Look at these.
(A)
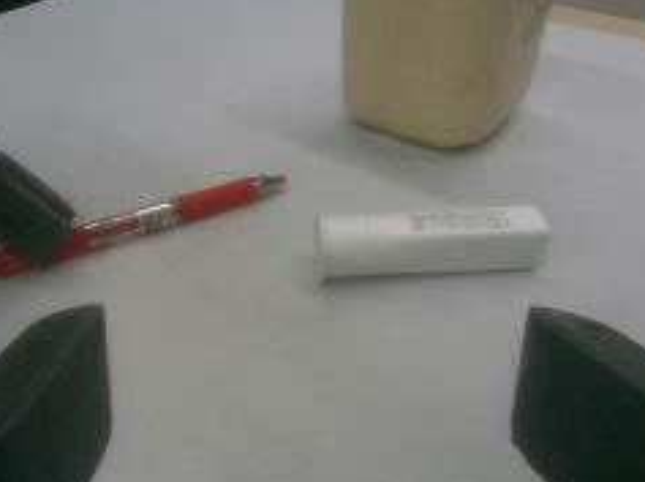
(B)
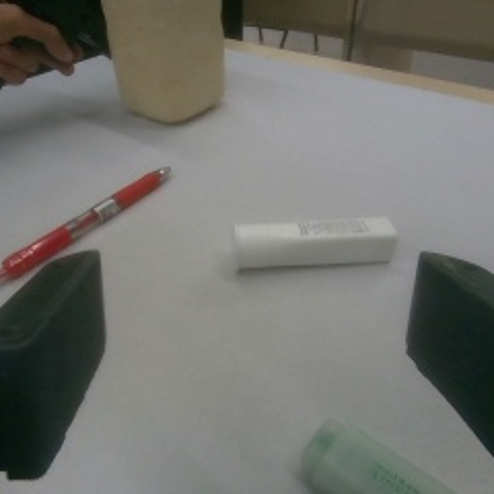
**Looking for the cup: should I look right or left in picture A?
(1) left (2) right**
2

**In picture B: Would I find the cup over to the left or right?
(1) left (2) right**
1

